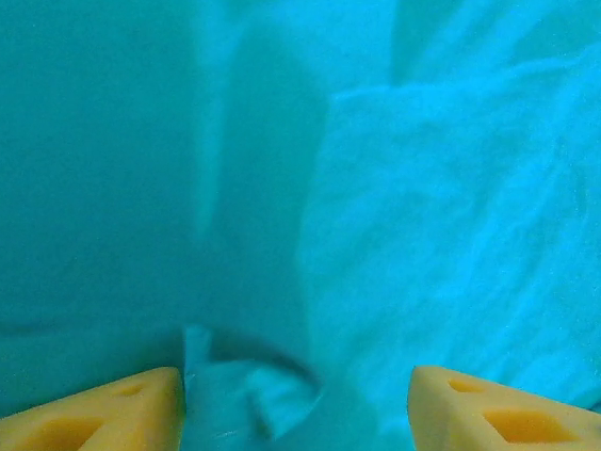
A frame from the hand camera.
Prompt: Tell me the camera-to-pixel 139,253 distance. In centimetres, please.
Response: 9.0 centimetres

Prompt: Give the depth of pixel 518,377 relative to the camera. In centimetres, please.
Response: 17.3 centimetres

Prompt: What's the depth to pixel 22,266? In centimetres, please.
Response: 7.7 centimetres

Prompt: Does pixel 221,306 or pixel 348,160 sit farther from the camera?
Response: pixel 348,160

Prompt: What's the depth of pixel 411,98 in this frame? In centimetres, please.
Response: 14.2 centimetres

